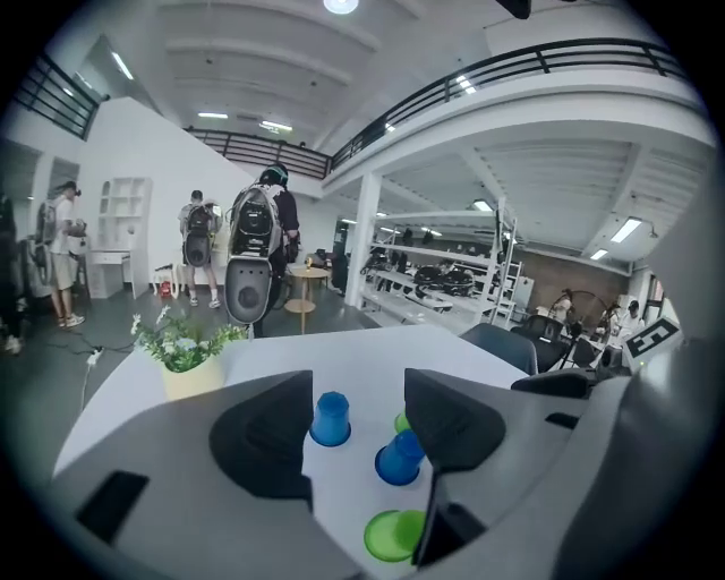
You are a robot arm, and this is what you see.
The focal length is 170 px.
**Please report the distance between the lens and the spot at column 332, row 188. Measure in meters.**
It's 4.27 meters away.

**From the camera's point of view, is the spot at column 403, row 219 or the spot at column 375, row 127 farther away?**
Probably the spot at column 375, row 127.

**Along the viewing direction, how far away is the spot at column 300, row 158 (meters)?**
The spot at column 300, row 158 sits about 4.32 meters away.

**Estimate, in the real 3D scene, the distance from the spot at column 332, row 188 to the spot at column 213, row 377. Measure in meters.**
approx 4.91 meters

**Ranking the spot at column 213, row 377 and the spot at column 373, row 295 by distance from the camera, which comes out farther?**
The spot at column 373, row 295 is more distant.

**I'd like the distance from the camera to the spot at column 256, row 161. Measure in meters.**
Its depth is about 3.71 meters.

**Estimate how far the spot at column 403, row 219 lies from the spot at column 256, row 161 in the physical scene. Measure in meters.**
Close to 4.44 meters.

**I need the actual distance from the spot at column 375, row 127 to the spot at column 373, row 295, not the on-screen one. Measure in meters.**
It's about 3.66 meters.

